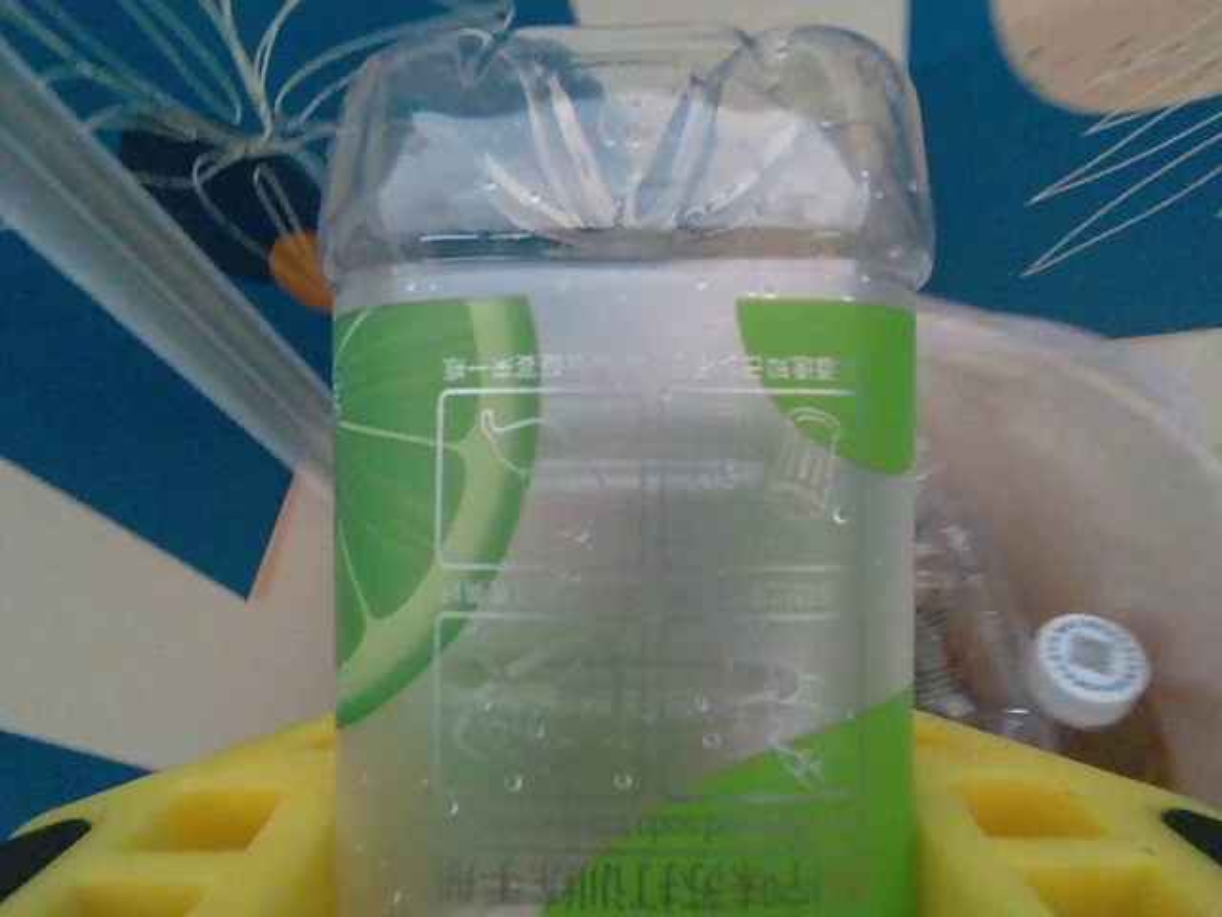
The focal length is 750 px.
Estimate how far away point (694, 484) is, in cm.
6.1
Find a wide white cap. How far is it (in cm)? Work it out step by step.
Position in the image: (1089, 667)
Edge pixels: (1062, 720), (1111, 621)
Size in the image = √((1111 - 1062)² + (720 - 621)²) = 110 px
Real size ≈ 3.5 cm
Distance from the camera = focal length · real size / size in the image = 750 · 3.5 / 110 = 23.9 cm
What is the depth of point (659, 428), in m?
0.062
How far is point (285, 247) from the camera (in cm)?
41.1
